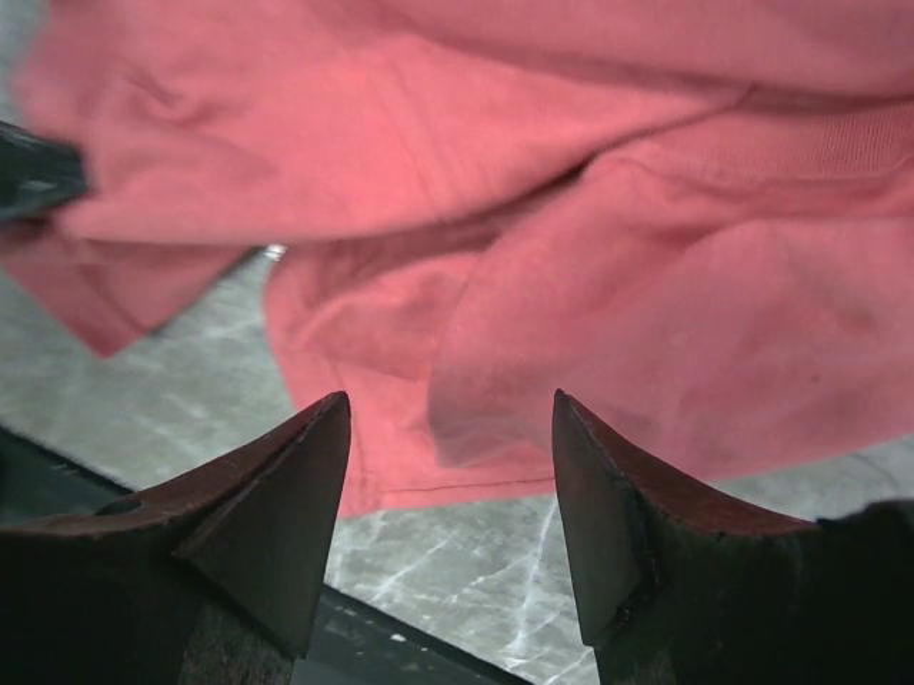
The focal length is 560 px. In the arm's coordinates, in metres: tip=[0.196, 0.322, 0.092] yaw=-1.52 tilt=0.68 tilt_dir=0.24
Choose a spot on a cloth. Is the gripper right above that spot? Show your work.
Cloth: at (636, 206)
Spot straight below the gripper: (467, 378)
Error right in the picture ≈ 0.050 m
Error up in the picture ≈ 0.054 m
Picture right, in the arm's axes = (cos(yaw), sin(yaw)) = (cos(-1.52), sin(-1.52)) = (0.051, -0.999)
Picture up, in the arm's axes = (-sin(yaw), cos(yaw)) = (0.999, 0.051)
Move = error right × picture right + error up × picture up = 0.050 × (0.051, -0.999) + 0.054 × (0.999, 0.051) = (0.056, -0.047) m
Goal = tip + move = (0.196, 0.322) + (0.056, -0.047) = (0.252, 0.275) m
Distance to move = √(0.056² + (-0.047)²) = 0.073 m
Lined up (within 0.02 m)? 0.073 ≥ 0.02, so no
